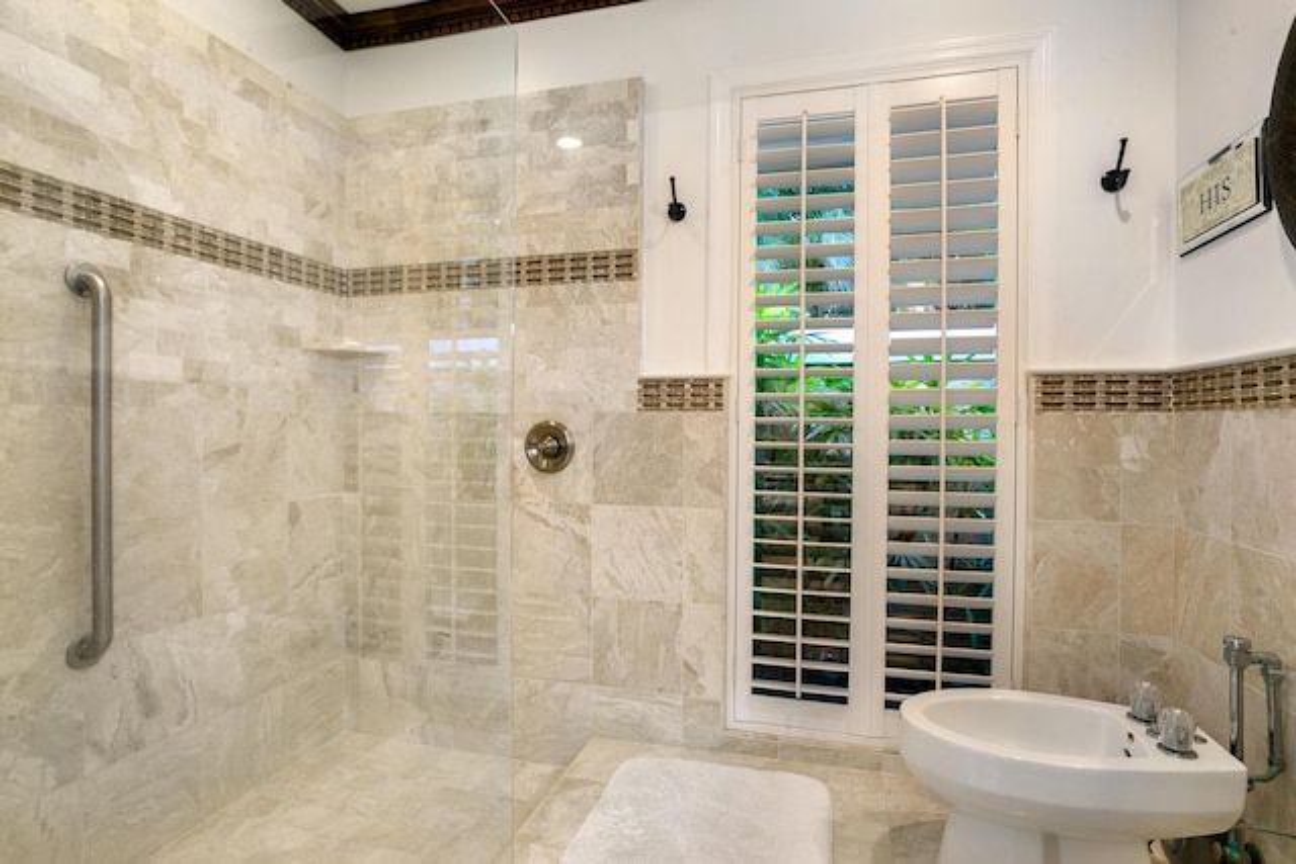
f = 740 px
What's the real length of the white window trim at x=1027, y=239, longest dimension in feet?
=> My estimate is 7 feet.
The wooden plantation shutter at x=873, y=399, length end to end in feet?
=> Around 6 feet, longest side.
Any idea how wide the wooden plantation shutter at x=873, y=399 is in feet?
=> About 3 feet across.
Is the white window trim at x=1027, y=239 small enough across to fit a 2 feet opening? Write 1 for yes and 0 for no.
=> 0
